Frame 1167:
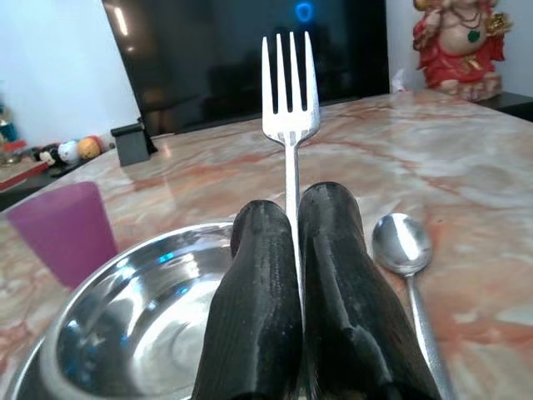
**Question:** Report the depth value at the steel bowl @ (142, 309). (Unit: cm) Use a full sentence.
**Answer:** From the lens, the steel bowl @ (142, 309) is about 22.9 cm away.

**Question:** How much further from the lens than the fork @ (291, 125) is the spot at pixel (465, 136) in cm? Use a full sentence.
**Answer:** Along the depth axis, the spot at pixel (465, 136) lies beyond the fork @ (291, 125) by 34.6 cm.

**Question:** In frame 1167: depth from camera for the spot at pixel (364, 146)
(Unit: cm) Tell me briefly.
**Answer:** The spot at pixel (364, 146) sits 52.2 cm from the camera.

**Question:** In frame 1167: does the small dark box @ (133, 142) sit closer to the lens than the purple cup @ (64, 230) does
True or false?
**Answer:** false

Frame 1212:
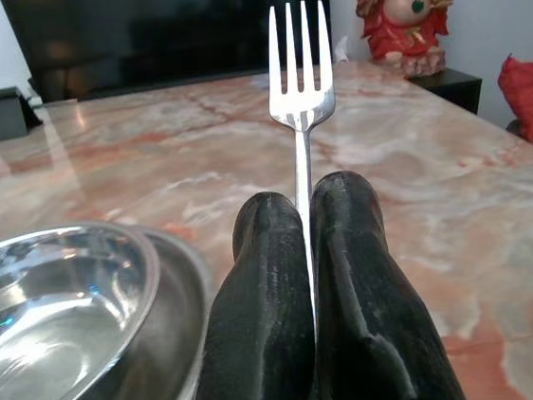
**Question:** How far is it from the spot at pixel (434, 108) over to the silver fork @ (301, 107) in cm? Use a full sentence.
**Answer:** A string stretched from the spot at pixel (434, 108) to the silver fork @ (301, 107) would measure 43.7 cm.

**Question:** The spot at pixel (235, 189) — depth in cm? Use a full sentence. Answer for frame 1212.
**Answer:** The picture puts the spot at pixel (235, 189) at a depth of 37.1 cm.

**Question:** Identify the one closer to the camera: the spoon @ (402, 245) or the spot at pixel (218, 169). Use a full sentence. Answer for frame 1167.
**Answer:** Between the spot at pixel (218, 169) and the spoon @ (402, 245), the nearer to the camera turns out to be the spoon @ (402, 245).

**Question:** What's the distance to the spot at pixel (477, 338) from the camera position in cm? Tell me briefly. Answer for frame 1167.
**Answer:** The depth of the spot at pixel (477, 338) is 18.9 cm.

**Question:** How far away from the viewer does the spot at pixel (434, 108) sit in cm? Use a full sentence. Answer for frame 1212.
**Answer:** Looking through the camera, the spot at pixel (434, 108) is about 50.7 cm away.

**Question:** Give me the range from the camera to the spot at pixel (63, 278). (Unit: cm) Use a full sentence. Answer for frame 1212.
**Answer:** The spot at pixel (63, 278) lies at roughly 22.7 cm from the camera.

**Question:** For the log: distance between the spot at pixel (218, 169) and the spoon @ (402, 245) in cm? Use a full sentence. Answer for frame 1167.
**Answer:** As the crow flies, the spot at pixel (218, 169) to the spoon @ (402, 245) is 37.9 cm.

